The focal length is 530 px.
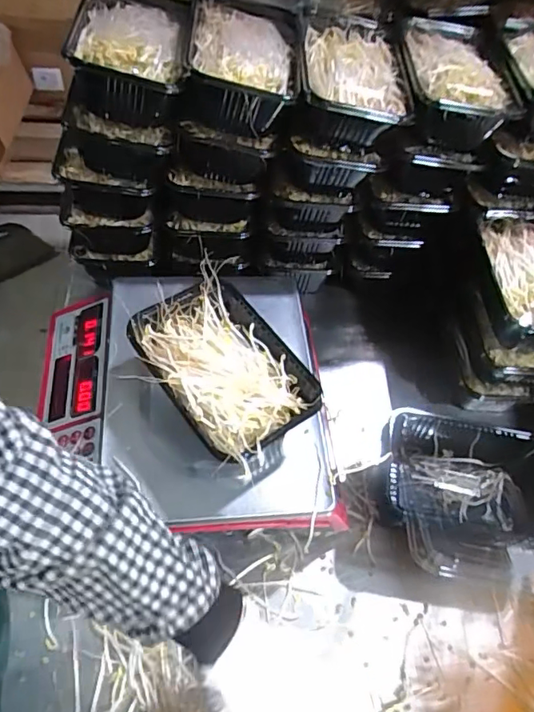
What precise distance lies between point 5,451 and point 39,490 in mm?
33

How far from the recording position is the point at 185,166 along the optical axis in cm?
60.6

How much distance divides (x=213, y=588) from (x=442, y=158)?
50.9 cm

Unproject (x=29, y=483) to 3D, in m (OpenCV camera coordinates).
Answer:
(-0.144, 0.077, 0.323)

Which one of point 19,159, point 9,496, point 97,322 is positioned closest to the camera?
point 9,496

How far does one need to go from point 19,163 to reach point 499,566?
6.777 ft

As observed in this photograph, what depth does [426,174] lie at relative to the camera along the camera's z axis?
0.649m

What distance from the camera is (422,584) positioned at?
0.569 metres

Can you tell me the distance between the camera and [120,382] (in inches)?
21.28

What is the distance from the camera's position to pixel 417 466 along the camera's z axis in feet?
2.012

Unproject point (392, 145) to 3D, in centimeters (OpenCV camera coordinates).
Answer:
(14.2, -23.8, 59.9)

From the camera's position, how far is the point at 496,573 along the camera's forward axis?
21.80 inches

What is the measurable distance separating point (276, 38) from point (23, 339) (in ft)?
4.444

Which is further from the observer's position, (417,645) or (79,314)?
(79,314)

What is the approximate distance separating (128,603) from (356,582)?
0.291 meters

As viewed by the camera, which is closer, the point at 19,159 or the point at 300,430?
the point at 300,430

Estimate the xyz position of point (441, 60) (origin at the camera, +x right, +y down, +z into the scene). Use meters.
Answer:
(0.196, -0.331, 0.595)

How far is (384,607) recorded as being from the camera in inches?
21.71

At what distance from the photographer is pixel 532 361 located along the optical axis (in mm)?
612

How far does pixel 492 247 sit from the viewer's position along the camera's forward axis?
624mm

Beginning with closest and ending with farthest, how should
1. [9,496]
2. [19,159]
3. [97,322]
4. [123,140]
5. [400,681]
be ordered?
[9,496] → [400,681] → [123,140] → [97,322] → [19,159]

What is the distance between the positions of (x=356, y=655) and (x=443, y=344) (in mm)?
468

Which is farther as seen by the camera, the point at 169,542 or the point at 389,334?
the point at 389,334
